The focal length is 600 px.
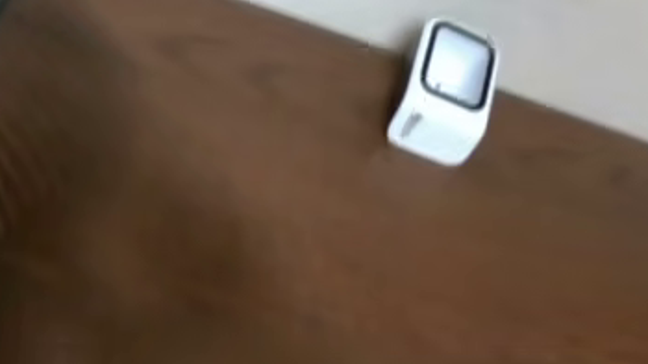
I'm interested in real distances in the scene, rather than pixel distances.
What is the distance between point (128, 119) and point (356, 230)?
0.212m

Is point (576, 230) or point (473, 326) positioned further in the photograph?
point (576, 230)

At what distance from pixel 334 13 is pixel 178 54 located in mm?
176

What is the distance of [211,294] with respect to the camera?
1.474 ft

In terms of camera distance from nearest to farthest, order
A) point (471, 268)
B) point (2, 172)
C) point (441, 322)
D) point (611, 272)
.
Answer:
point (2, 172) < point (441, 322) < point (471, 268) < point (611, 272)

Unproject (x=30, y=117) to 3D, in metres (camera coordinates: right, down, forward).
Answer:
(-0.224, -0.049, 0.482)

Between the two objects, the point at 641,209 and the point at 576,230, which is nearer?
the point at 576,230

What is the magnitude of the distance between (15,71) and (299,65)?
0.251m

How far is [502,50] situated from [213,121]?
34.0 centimetres

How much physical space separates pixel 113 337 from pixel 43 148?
159 mm

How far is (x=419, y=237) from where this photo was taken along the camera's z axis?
54.7 cm

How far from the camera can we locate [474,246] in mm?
564

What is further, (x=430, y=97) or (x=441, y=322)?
(x=430, y=97)

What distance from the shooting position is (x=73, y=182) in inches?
18.26

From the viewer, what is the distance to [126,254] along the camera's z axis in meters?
0.446

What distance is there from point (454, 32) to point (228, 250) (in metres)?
0.310

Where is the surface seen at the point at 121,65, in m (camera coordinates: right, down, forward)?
(-0.174, -0.101, 0.541)

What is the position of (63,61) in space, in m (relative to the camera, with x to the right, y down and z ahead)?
(-0.215, -0.100, 0.522)

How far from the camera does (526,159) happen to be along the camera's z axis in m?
0.661

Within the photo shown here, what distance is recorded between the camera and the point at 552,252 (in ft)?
1.951

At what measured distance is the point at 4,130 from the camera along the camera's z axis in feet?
1.538

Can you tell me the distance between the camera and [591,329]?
556 millimetres

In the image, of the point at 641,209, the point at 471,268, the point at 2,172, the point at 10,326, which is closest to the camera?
the point at 10,326
